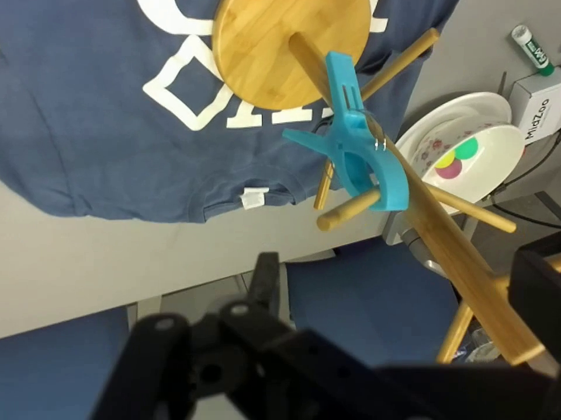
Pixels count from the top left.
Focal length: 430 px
Check whether the branch seen at (348,212) lies at a greater depth than the peg seen at (341,136).
Answer: no
How far from the camera would you say pixel (253,328) is?
Answer: It's 108 millimetres away.
What's the z-distance of pixel (239,325) from the camera?
Answer: Looks like 110 millimetres.
For this image, determine the depth of pixel (92,393).
Answer: Pixel (92,393) sits about 853 millimetres away.
What is the depth value of pixel (384,360)?
Answer: Roughly 1060 millimetres from the viewpoint.
What's the camera's distance to pixel (317,289)?
Answer: Its depth is about 1153 millimetres.
